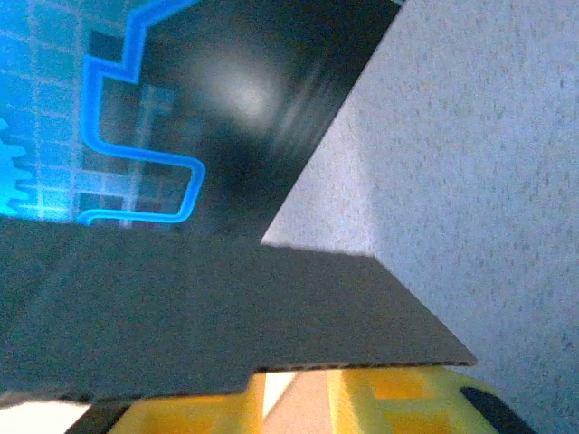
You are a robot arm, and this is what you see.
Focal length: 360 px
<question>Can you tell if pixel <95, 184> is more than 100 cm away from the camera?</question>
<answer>no</answer>
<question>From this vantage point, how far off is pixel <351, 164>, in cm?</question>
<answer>44.0 cm</answer>
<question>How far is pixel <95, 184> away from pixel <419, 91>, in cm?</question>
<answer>40.4 cm</answer>
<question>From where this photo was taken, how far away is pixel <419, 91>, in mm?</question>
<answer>355 mm</answer>
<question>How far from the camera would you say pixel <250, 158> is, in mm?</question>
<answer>492 mm</answer>
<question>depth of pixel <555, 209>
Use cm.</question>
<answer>24.5 cm</answer>
